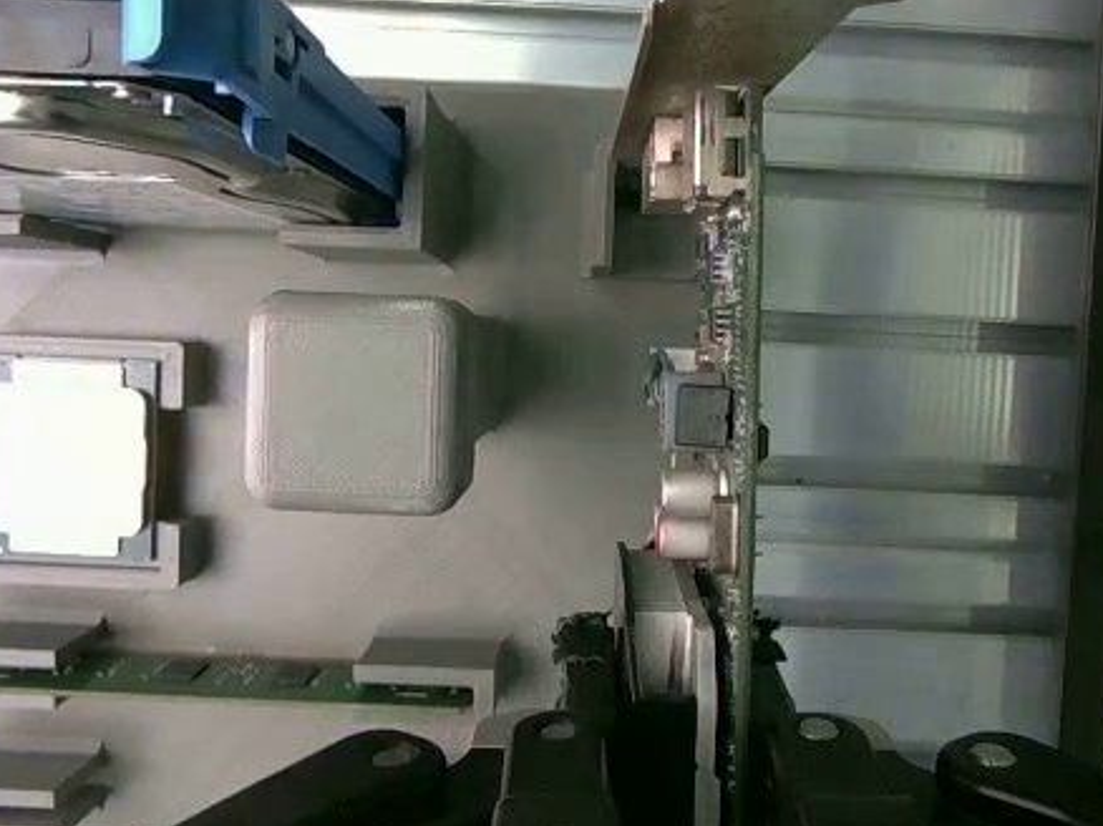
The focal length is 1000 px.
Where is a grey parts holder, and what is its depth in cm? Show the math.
Location: (371, 394)
Edge pixels: (367, 511), (376, 297)
Size in pixels = sqrt((376 - 367)^2 + (511 - 297)^2) = 214 px
True size: about 2.8 cm
Distance = focal length * true size / size in pixels = 1000 * 2.8 / 214 = 13.1 cm
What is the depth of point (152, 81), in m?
0.12
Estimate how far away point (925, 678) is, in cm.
27.8
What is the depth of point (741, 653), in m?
0.12
